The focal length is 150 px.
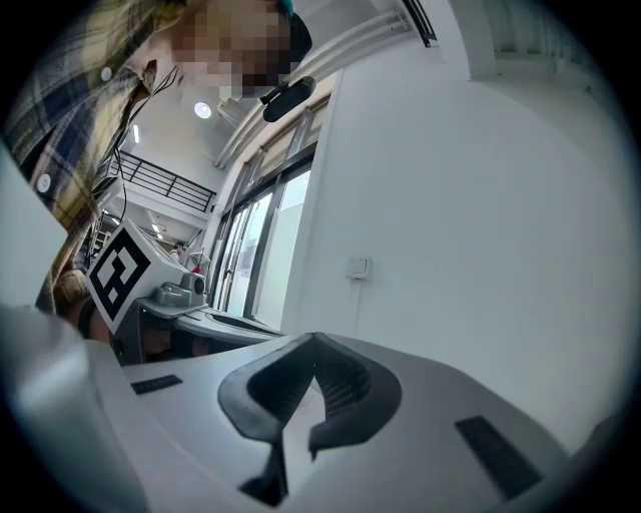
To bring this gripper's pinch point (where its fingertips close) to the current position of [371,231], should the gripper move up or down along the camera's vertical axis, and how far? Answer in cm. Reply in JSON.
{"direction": "up", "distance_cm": 15.4}

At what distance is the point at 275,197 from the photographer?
1765mm

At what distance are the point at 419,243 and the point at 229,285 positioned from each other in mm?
2265

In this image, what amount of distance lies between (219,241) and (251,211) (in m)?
1.410

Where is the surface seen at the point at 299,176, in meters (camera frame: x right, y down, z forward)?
(-0.227, -0.964, 1.671)

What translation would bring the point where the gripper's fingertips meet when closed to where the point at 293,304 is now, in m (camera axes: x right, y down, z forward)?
(-0.113, 0.170, 0.595)

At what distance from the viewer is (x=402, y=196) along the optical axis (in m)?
0.522

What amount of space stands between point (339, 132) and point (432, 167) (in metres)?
0.757

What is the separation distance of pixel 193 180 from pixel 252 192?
3320 millimetres

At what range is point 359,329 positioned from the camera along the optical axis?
1.635 ft

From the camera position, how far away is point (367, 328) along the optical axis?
0.482 m

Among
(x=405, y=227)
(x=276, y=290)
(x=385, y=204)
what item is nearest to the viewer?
(x=405, y=227)

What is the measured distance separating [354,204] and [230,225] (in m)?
2.920

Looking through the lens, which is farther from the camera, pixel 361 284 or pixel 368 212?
pixel 368 212

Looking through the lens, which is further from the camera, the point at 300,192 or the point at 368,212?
the point at 300,192

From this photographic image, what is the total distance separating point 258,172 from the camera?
3.165 metres

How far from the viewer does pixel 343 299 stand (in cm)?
57.1

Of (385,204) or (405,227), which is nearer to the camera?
(405,227)

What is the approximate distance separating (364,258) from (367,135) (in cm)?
74.7

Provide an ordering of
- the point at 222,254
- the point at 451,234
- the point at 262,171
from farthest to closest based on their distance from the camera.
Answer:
1. the point at 262,171
2. the point at 222,254
3. the point at 451,234

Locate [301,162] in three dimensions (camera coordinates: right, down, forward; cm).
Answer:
(-19.8, -109.9, 158.1)

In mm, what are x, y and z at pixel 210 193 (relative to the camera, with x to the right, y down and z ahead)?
(-3420, -2017, 3982)

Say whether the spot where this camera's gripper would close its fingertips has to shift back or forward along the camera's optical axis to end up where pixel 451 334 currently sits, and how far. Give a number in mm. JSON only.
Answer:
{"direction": "forward", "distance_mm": 212}

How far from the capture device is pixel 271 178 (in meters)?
1.898

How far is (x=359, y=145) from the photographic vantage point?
0.738 meters

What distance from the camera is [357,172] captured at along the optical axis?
2.284 ft

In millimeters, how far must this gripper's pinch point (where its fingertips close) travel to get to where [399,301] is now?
437
